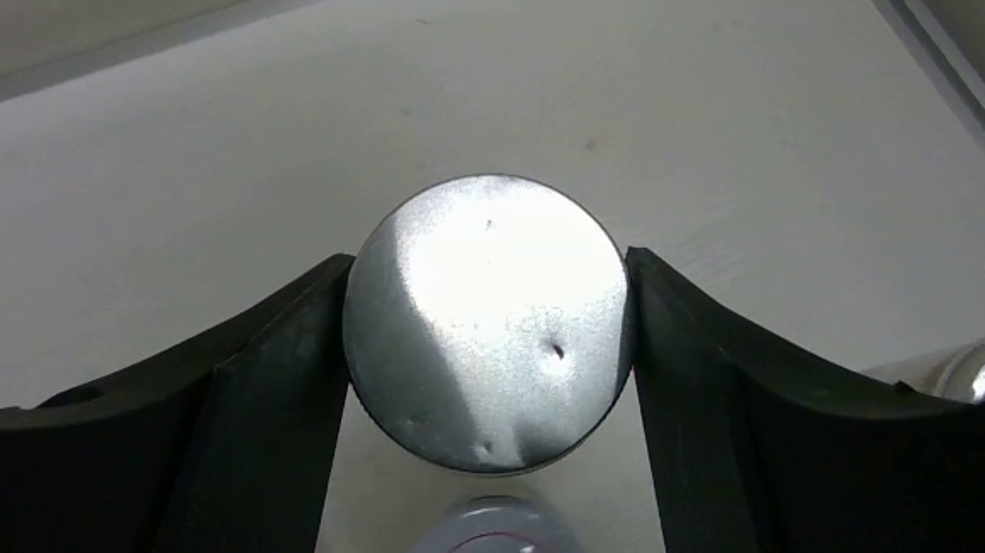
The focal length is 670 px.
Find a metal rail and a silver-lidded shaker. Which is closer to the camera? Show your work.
Metal rail: at (936, 39), depth ≈ 37.8 cm
Silver-lidded shaker: at (478, 328), depth ≈ 12.2 cm
Compare the depths: 12.2 < 37.8
Closer: silver-lidded shaker
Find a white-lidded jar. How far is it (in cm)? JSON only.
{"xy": [495, 540], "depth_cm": 18.9}
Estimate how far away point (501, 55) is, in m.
0.364
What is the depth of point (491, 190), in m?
0.133
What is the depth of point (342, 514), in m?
0.276
